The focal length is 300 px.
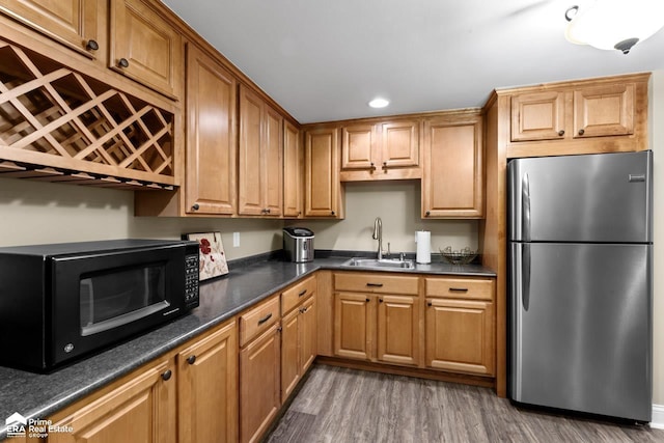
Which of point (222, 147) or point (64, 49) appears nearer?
point (64, 49)

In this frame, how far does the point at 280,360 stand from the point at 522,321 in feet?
5.35

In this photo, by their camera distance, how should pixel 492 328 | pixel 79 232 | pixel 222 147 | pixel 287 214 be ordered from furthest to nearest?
1. pixel 287 214
2. pixel 492 328
3. pixel 222 147
4. pixel 79 232

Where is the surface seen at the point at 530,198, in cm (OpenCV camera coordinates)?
(133, -15, 201)

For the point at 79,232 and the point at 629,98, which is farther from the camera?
the point at 629,98

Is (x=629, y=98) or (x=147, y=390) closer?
(x=147, y=390)

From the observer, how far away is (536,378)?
6.62 feet

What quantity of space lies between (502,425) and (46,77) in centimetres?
282

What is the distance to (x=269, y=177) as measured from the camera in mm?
2414

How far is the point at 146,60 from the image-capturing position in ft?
4.26

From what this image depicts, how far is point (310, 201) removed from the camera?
3039 millimetres

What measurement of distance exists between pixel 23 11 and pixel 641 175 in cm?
298

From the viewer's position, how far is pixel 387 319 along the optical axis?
99.1 inches

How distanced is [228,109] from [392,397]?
2.30m

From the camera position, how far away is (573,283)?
76.2 inches

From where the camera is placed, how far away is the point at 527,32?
1.53m

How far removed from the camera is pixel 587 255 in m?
1.92

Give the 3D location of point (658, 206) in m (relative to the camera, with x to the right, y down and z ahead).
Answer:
(2.10, -0.09, 1.94)

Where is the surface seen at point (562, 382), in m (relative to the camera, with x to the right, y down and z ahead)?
(1.51, 1.05, 1.97)

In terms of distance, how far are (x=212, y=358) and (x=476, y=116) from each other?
104 inches

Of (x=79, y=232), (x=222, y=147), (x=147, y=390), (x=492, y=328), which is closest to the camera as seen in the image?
(x=147, y=390)

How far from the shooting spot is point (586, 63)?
185 centimetres

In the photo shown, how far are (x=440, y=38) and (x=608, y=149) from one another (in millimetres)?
1452
